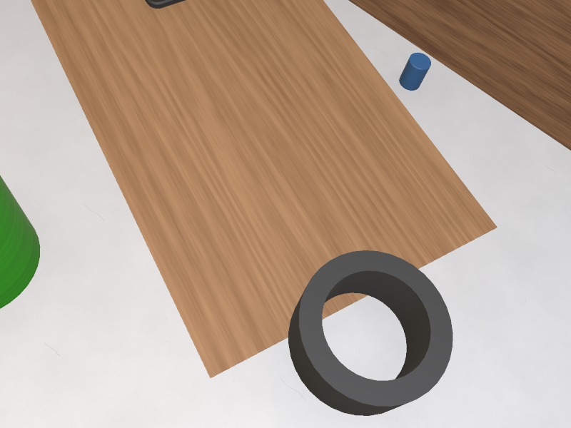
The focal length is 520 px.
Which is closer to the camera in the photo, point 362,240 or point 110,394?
point 110,394

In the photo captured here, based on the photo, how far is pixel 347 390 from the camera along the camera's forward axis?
0.332 m

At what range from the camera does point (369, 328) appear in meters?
0.404

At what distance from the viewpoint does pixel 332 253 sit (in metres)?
0.429

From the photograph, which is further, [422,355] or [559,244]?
[559,244]

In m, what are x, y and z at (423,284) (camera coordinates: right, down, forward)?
(0.099, 0.051, 0.374)

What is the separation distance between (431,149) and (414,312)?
17.8cm

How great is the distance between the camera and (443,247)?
1.464 ft

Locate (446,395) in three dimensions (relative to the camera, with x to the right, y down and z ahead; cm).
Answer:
(11.9, 13.5, 38.9)

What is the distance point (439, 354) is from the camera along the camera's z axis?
1.154 ft

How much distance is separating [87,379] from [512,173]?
0.405 m

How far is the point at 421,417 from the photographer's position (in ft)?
1.242

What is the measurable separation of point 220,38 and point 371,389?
14.26 inches

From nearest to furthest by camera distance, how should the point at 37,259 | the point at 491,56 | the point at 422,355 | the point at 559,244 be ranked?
the point at 422,355
the point at 37,259
the point at 559,244
the point at 491,56

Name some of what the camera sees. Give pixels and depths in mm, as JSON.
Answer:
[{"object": "cylinder", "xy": [415, 71], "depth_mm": 503}]

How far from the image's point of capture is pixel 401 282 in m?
0.375

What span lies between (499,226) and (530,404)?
150mm

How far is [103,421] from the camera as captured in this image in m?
0.348
